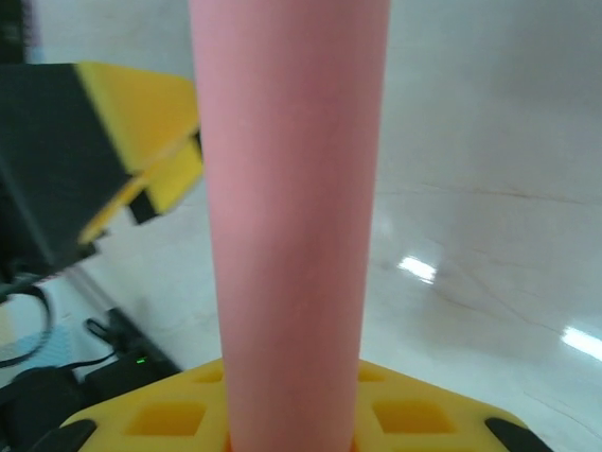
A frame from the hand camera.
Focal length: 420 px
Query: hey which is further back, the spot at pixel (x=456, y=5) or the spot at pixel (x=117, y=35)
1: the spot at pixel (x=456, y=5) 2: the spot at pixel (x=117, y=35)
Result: 2: the spot at pixel (x=117, y=35)
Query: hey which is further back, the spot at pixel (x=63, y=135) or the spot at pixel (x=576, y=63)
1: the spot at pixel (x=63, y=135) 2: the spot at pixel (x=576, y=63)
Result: 2: the spot at pixel (x=576, y=63)
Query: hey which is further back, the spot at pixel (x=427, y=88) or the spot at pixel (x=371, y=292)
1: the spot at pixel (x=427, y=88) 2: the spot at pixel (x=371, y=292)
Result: 2: the spot at pixel (x=371, y=292)
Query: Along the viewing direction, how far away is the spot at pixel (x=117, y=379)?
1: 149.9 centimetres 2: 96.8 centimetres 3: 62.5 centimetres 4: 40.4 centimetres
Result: 4: 40.4 centimetres
